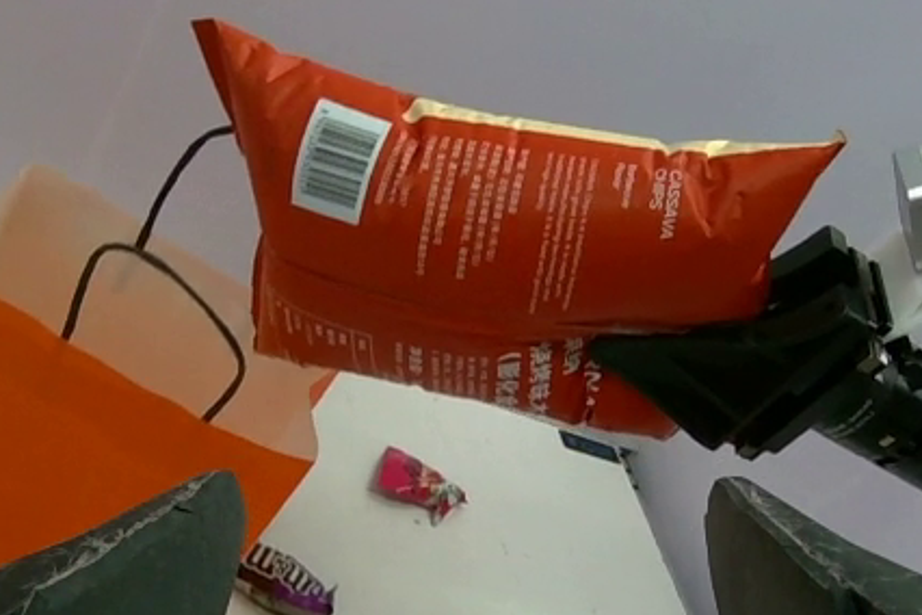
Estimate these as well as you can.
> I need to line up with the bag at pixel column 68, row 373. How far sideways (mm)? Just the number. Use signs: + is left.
211
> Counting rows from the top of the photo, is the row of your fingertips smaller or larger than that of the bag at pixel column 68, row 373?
larger
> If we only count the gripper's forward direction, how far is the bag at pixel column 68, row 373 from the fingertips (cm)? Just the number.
19.1
